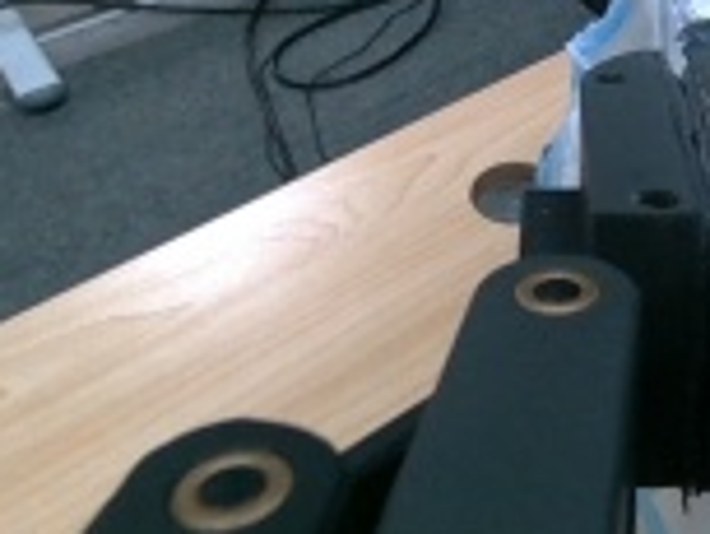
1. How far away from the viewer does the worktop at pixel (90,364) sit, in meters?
0.517 m
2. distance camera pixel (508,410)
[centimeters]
6.6 cm
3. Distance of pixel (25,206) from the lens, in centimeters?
156.6 cm
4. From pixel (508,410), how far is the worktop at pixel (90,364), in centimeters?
47.0 cm
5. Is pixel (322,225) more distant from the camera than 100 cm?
No
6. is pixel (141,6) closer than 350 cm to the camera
Yes
